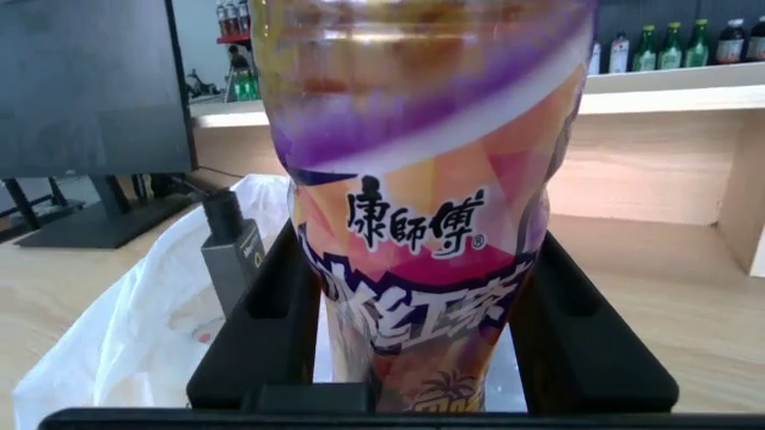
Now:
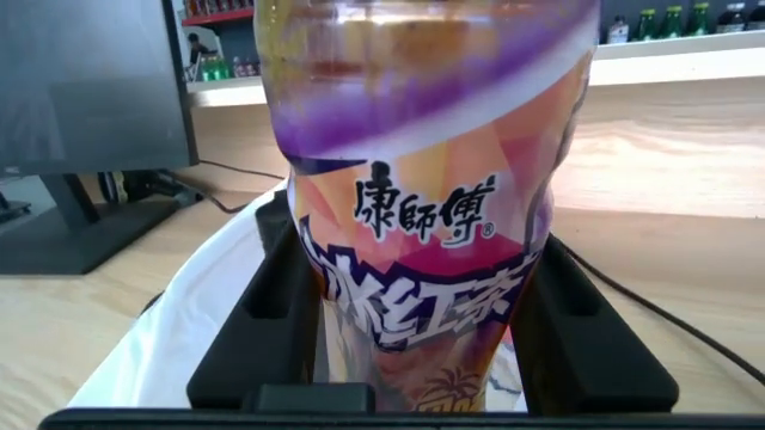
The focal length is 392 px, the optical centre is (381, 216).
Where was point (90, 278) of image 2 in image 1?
[120, 251]
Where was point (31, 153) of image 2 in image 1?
[83, 160]
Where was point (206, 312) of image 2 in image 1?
[169, 257]
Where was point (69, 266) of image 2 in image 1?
[106, 243]
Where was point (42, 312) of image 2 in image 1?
[86, 272]
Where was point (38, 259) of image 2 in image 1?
[86, 238]
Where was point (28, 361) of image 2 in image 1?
[75, 300]
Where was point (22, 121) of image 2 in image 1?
[78, 138]
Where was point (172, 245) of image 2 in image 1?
hidden
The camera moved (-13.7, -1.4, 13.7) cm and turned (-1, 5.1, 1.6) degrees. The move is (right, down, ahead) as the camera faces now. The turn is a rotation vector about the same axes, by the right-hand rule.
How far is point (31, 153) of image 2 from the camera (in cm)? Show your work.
Same point in image 1: (83, 160)
Lens distortion: small
Corrected for the turn = (83, 160) rotated by (1, -5.1, -1.6) degrees = (21, 158)
Parallax in x = 21 − 31 = -10 px
Pixels from centre = 21 − 381 = -360 px
Depth = (focal length × move right − pixels from centre × move ahead) / parallax = (392 × (-13.7) − (-360) × 13.7) / (-10) = (-5370.4 − (-4932)) / (-10) = -438.4 / (-10) = 43.8 cm
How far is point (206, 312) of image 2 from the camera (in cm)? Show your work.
Same point in image 1: (169, 257)
Lens distortion: small
Corrected for the turn = (169, 257) rotated by (1, -5.1, -1.6) degrees = (123, 259)
Parallax in x = 123 − 206 = -83 px
Pixels from centre = 123 − 381 = -258 px
Depth = (focal length × move right − pixels from centre × move ahead) / parallax = (392 × (-13.7) − (-258) × 13.7) / (-83) = (-5370.4 − (-3534.6)) / (-83) = -1835.8 / (-83) = 22.1 cm
